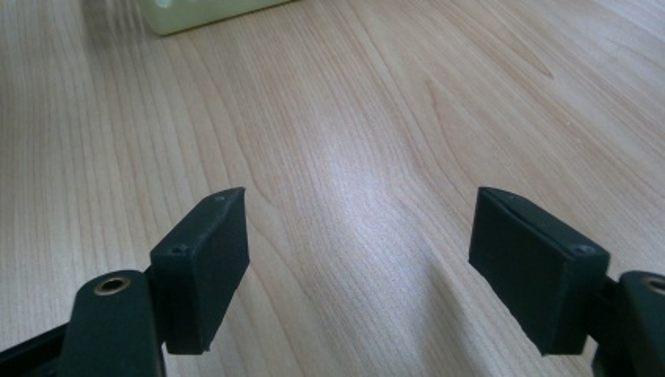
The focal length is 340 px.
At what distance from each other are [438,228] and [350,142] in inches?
2.14

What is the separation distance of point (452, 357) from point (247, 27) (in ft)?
0.64

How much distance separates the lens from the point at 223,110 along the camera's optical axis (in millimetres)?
168

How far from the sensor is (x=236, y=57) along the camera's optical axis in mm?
187

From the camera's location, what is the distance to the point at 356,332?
4.58 inches

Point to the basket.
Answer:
(195, 13)

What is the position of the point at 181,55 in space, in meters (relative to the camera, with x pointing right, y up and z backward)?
(-0.084, 0.074, -0.189)

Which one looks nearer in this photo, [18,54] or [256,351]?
[256,351]

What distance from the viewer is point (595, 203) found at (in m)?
0.14

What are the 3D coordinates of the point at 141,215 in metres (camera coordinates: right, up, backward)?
(-0.079, -0.012, -0.141)

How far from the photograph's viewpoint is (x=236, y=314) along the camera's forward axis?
121 millimetres

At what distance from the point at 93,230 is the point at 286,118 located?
0.311 ft

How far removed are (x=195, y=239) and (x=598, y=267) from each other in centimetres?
7.8

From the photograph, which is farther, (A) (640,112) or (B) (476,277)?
(A) (640,112)

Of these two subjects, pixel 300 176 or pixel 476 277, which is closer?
pixel 476 277

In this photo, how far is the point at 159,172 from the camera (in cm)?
15.2

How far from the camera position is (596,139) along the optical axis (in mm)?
153

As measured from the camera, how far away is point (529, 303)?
7.4 centimetres
